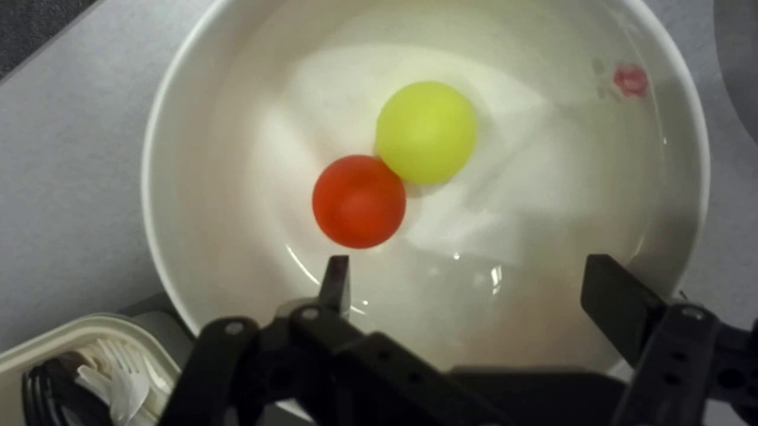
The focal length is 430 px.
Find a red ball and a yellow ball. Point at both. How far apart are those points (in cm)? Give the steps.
Red ball: pixel (359, 202), depth ≈ 17.3 cm
Yellow ball: pixel (426, 133), depth ≈ 16.9 cm
Gap in the image plane ≈ 3.7 cm
Depth gap = 17.3 - 16.9 = 0.4 cm
Distance = √(gap in the image plane² + depth gap²) = √(3.7² + 0.4²) = 3.7 cm
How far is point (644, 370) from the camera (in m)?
0.087
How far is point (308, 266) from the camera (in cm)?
21.0
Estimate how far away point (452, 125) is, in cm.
17.1
